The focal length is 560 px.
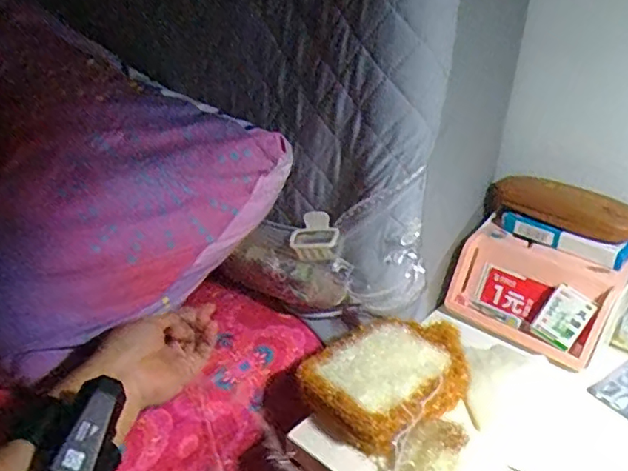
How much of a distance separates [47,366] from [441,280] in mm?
422

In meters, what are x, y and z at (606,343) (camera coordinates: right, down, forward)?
(0.317, 0.117, 0.605)

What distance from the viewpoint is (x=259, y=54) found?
56.4cm

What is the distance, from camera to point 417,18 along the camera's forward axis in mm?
459

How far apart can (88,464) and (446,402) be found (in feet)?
0.98

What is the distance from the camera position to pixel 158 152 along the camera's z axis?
538 mm

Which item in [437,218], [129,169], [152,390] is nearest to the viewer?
[152,390]

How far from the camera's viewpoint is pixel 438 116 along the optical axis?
1.656 feet

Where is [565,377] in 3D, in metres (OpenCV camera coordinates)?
(0.250, 0.141, 0.556)

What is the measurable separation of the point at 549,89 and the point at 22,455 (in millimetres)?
659

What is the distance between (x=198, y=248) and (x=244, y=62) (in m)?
0.20

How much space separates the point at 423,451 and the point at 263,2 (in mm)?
434

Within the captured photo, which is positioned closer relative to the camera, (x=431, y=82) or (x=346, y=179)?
(x=431, y=82)

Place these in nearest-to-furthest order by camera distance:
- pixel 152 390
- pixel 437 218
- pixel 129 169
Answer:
pixel 152 390, pixel 129 169, pixel 437 218

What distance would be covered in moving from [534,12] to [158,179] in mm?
455

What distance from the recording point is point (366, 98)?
499 millimetres

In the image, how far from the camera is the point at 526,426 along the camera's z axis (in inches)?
19.40

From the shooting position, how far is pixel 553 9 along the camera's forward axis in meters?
0.64

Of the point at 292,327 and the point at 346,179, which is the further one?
the point at 292,327

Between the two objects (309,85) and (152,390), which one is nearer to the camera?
(152,390)

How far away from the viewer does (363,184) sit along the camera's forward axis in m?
0.53

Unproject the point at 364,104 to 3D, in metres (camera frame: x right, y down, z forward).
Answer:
(0.046, -0.118, 0.503)

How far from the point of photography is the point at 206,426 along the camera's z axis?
531mm
